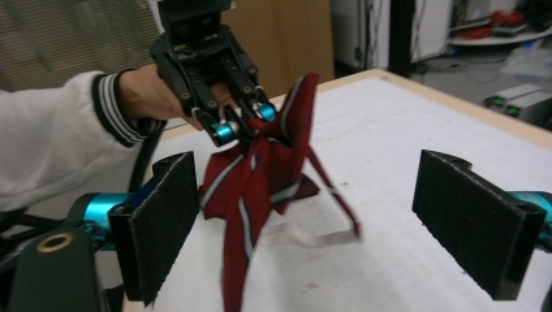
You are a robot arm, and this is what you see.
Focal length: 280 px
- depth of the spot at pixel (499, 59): 2137mm
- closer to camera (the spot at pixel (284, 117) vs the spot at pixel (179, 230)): the spot at pixel (179, 230)
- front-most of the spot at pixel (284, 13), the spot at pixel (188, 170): the spot at pixel (188, 170)
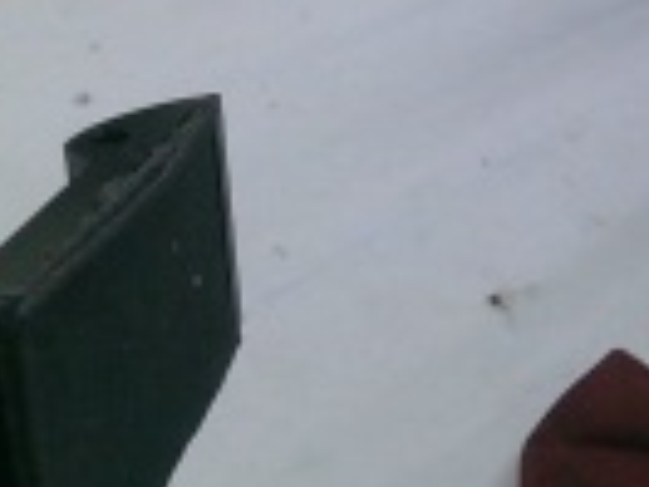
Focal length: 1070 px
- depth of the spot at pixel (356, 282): 268mm
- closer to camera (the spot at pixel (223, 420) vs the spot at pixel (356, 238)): the spot at pixel (223, 420)
